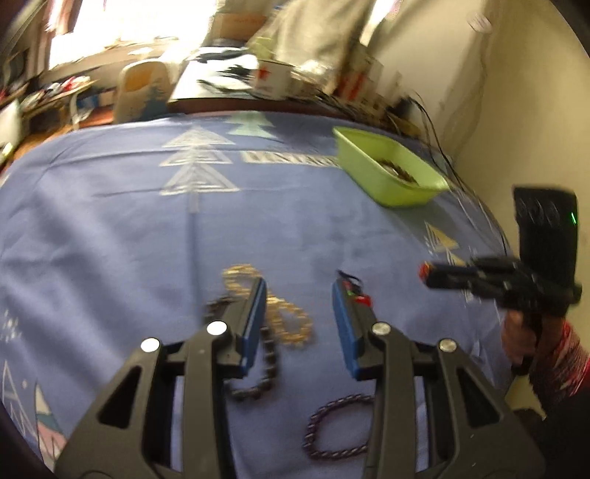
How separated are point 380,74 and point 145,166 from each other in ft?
2.818

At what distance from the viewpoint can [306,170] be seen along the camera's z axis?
0.317 meters

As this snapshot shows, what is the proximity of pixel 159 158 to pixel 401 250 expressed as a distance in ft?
1.081

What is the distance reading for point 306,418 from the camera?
109mm

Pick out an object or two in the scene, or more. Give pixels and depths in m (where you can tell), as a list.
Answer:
- gold chain [284, 313]
- green tray [387, 192]: 0.285 m
- dark beaded bracelet [264, 372]
- blue tablecloth [110, 228]: 0.157 m
- purple beaded bracelet [337, 427]

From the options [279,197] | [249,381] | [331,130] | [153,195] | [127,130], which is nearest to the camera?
[249,381]

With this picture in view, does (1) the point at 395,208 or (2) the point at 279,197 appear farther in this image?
(1) the point at 395,208

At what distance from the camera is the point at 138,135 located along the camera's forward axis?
0.278 metres

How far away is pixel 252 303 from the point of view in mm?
93

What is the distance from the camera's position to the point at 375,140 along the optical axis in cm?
40.3

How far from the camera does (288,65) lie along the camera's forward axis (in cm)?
37.3

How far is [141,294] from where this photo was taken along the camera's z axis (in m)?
0.133

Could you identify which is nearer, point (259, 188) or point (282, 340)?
point (282, 340)

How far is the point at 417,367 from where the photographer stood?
62 millimetres

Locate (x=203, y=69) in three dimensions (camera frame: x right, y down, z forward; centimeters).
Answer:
(-37.0, -64.0, 65.7)

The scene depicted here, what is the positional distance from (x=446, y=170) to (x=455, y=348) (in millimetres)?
705

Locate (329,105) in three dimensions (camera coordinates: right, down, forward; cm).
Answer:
(8.0, -32.9, 51.8)

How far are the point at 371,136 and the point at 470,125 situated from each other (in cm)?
49.6
